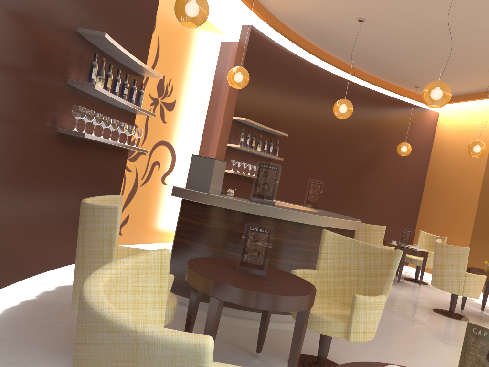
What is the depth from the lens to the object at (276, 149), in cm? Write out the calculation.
Edge pixels: (278, 140), (275, 156)
Real span across the view: about 29.0 cm
Span in pixels = sqrt((278 - 275)^2 + (156 - 140)^2) = 16 px
Focal length: about 420 px
Depth = focal length * real span / span in pixels = 420 * 29.0 / 16 = 761.2 cm
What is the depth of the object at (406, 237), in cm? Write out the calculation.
Edge pixels: (407, 229), (403, 245)
Real span across the view: about 30.8 cm
Span in pixels = sqrt((407 - 403)^2 + (245 - 229)^2) = 16 px
Depth = focal length * real span / span in pixels = 420 * 30.8 / 16 = 808.5 cm
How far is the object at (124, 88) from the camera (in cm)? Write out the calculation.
Edge pixels: (127, 74), (122, 98)
Real span across the view: about 26.2 cm
Span in pixels = sqrt((127 - 122)^2 + (98 - 74)^2) = 25 px
Depth = focal length * real span / span in pixels = 420 * 26.2 / 25 = 440.2 cm
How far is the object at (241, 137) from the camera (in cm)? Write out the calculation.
Edge pixels: (243, 128), (240, 146)
Real span across the view: about 29.2 cm
Span in pixels = sqrt((243 - 240)^2 + (146 - 128)^2) = 18 px
Depth = focal length * real span / span in pixels = 420 * 29.2 / 18 = 681.3 cm
